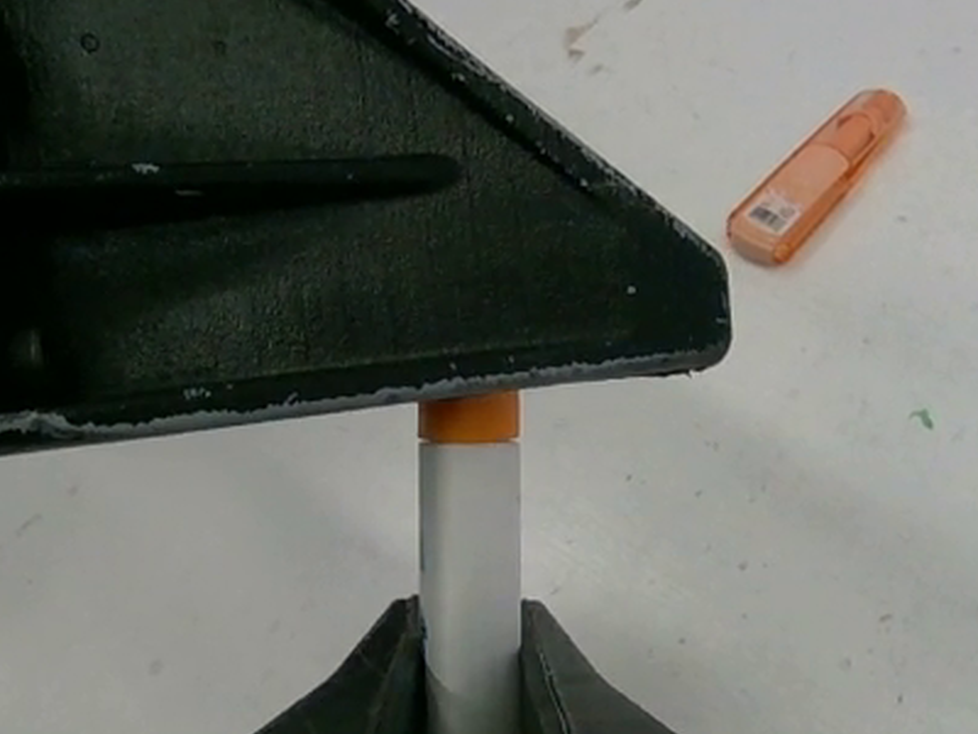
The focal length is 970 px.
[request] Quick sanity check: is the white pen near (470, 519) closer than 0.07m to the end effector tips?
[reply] Yes
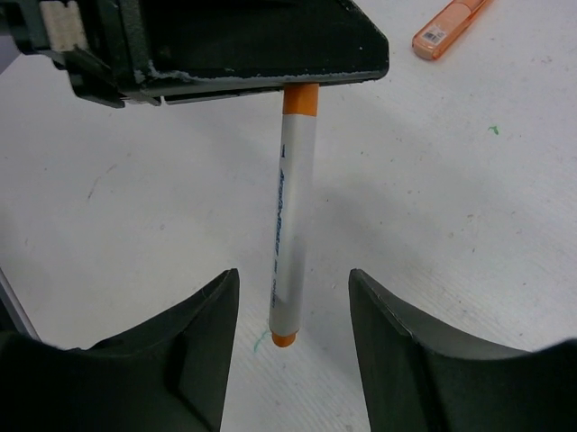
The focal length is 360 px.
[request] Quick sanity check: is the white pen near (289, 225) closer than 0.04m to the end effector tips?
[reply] Yes
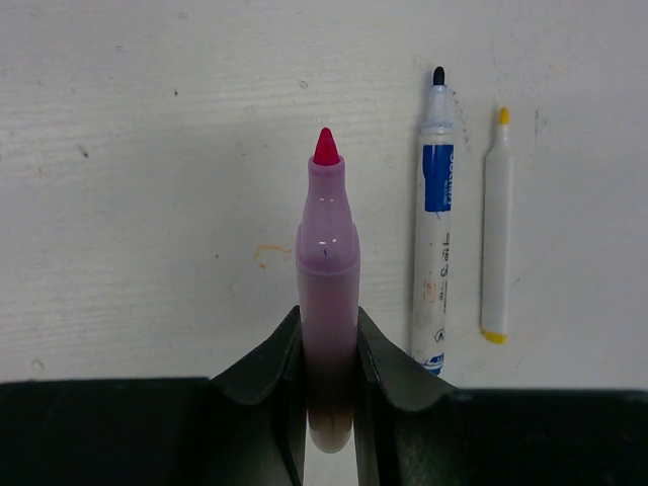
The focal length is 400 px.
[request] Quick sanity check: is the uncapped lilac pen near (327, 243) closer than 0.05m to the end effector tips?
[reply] No
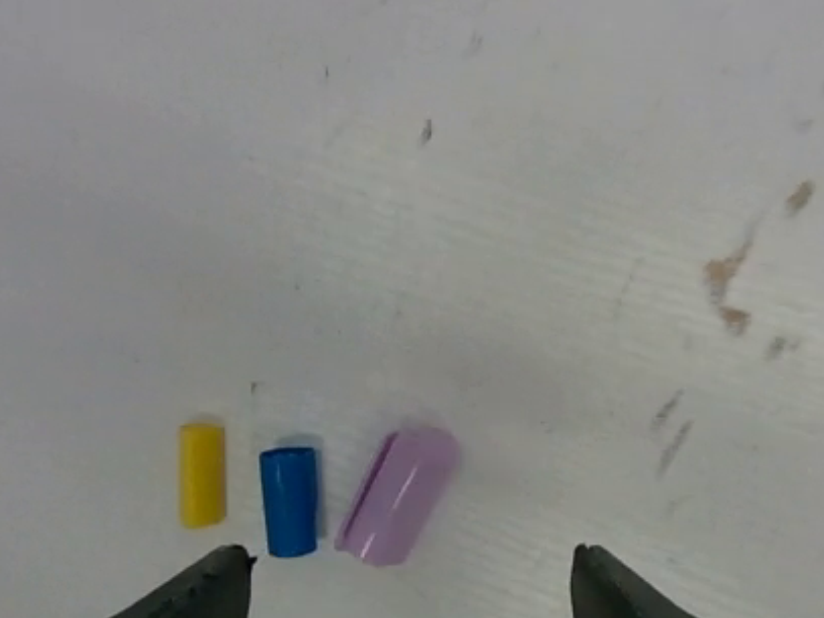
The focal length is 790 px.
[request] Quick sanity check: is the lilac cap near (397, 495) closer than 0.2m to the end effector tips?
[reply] Yes
